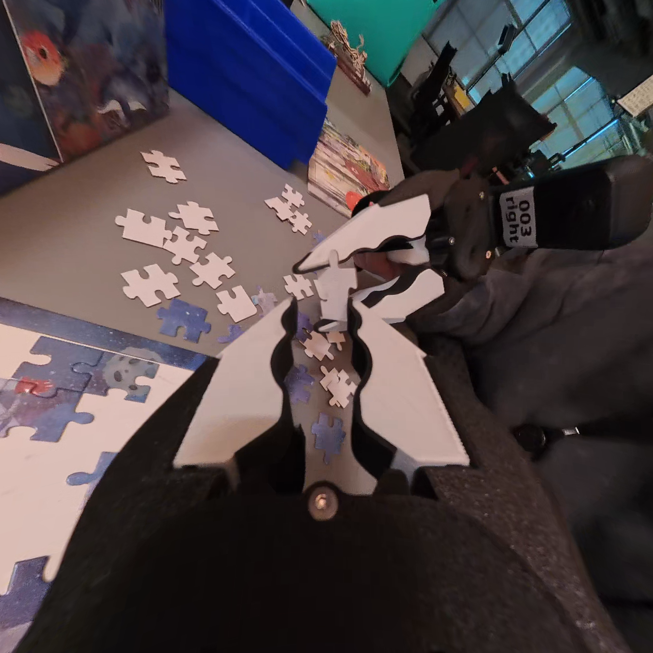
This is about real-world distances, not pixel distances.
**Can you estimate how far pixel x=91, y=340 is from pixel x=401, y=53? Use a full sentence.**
The real-world distance between pixel x=401, y=53 and pixel x=91, y=340 is approximately 1.406 meters.

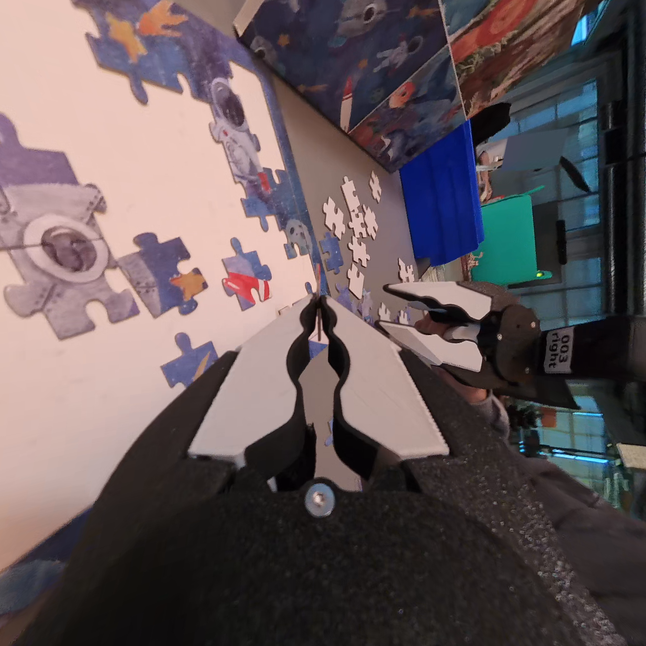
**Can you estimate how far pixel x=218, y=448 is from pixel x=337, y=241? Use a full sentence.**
The real-world distance between pixel x=337, y=241 and pixel x=218, y=448 is approximately 0.231 meters.

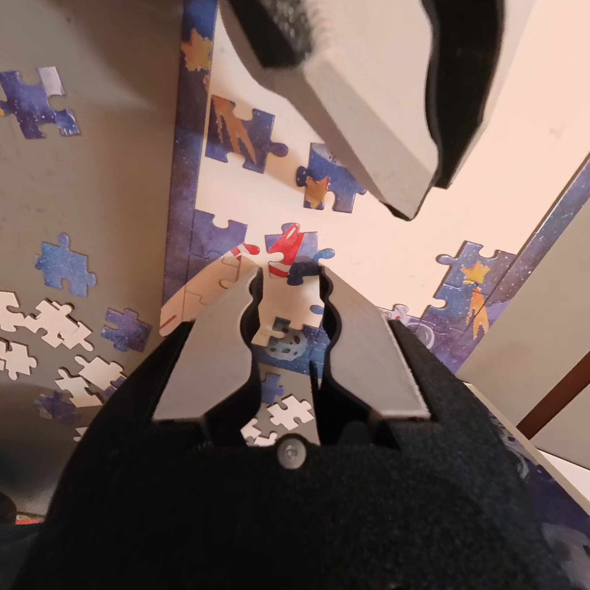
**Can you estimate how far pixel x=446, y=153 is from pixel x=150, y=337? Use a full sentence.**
The real-world distance between pixel x=150, y=337 and pixel x=446, y=153 is approximately 0.200 meters.

